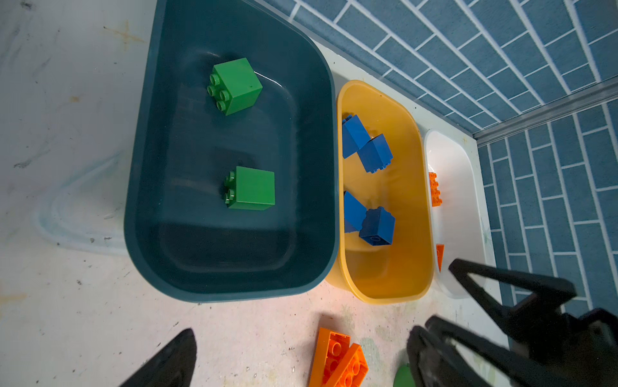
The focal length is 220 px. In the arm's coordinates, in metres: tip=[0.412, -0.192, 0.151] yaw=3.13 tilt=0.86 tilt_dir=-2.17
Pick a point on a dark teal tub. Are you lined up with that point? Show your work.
Dark teal tub: pixel (207, 252)
Where the gripper would land, going straight down: (221, 295)
Offset right in the image ≈ -0.016 m
Offset up in the image ≈ 0.038 m
Image right, in the arm's axes = (cos(yaw), sin(yaw)) = (cos(3.13), sin(3.13)) = (-1.000, 0.012)
Image up, in the arm's axes = (-sin(yaw), cos(yaw)) = (-0.012, -1.000)
Move = offset right × image right + offset up × image up = -0.016 × (-1.000, 0.012) + 0.038 × (-0.012, -1.000) = (0.016, -0.038) m
Goal = tip + move = (0.412, -0.192) + (0.016, -0.038) = (0.428, -0.230) m
Length of the move = √(0.016² + (-0.038)²) = 0.041 m
Lined up (within 0.02 m)? 0.041 ≥ 0.02, so no
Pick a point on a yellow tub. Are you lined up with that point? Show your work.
Yellow tub: pixel (387, 274)
Where the gripper would land, going straight down: (221, 295)
Offset right in the image ≈ 0.229 m
Offset up in the image ≈ 0.010 m
Image right, in the arm's axes = (cos(yaw), sin(yaw)) = (cos(3.13), sin(3.13)) = (-1.000, 0.012)
Image up, in the arm's axes = (-sin(yaw), cos(yaw)) = (-0.012, -1.000)
Move = offset right × image right + offset up × image up = 0.229 × (-1.000, 0.012) + 0.010 × (-0.012, -1.000) = (-0.229, -0.007) m
Goal = tip + move = (0.412, -0.192) + (-0.229, -0.007) = (0.183, -0.199) m
Length of the move = √((-0.229)² + (-0.007)²) = 0.229 m
Lined up (within 0.02 m)? 0.229 ≥ 0.02, so no
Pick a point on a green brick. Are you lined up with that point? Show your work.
Green brick: pixel (235, 87)
Where the gripper would land, going straight down: (221, 295)
Offset right in the image ≈ -0.008 m, ignoring height (the point only appears right of the landing spot because of the viewpoint)
Offset up in the image ≈ 0.184 m
Image right, in the arm's axes = (cos(yaw), sin(yaw)) = (cos(3.13), sin(3.13)) = (-1.000, 0.012)
Image up, in the arm's axes = (-sin(yaw), cos(yaw)) = (-0.012, -1.000)
Move = offset right × image right + offset up × image up = -0.008 × (-1.000, 0.012) + 0.184 × (-0.012, -1.000) = (0.006, -0.184) m
Goal = tip + move = (0.412, -0.192) + (0.006, -0.184) = (0.418, -0.376) m
Length of the move = √(0.006² + (-0.184)²) = 0.184 m
Lined up (within 0.02 m)? 0.184 ≥ 0.02, so no
